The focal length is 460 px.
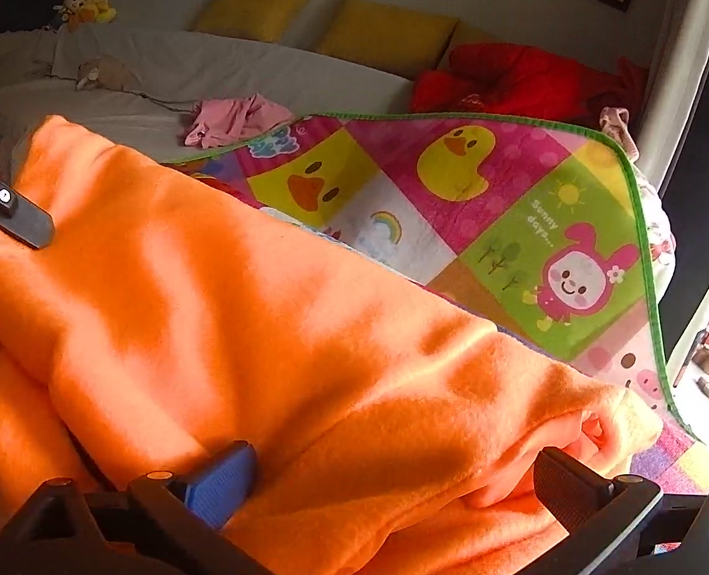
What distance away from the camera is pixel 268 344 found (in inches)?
5.70

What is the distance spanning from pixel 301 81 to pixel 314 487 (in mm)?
1370

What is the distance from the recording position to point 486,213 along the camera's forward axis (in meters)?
0.56

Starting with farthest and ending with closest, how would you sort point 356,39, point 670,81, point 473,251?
point 356,39
point 670,81
point 473,251

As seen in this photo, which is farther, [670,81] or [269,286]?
[670,81]

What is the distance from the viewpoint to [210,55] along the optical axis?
1421 millimetres

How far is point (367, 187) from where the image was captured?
2.186ft

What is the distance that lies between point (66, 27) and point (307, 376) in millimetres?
2456

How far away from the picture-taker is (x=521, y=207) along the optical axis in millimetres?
535

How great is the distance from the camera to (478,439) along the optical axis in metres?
0.12

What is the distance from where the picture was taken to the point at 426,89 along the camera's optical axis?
1.13 metres

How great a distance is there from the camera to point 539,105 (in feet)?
2.98

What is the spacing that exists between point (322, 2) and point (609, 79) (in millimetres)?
1017

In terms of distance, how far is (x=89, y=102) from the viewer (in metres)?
1.18

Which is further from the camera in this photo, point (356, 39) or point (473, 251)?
point (356, 39)

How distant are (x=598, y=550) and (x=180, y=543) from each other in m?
0.07

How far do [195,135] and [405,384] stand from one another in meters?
0.89

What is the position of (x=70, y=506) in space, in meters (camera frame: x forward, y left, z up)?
(0.070, 0.056, -0.039)

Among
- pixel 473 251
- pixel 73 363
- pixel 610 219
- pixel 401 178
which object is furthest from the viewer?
pixel 401 178

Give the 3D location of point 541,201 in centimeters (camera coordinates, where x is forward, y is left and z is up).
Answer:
(52.3, -22.2, 10.9)

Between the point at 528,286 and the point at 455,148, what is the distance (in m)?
0.21

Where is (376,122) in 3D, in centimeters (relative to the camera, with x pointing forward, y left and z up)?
(75.1, -3.3, 28.1)

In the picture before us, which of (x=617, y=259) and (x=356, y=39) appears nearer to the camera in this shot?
(x=617, y=259)
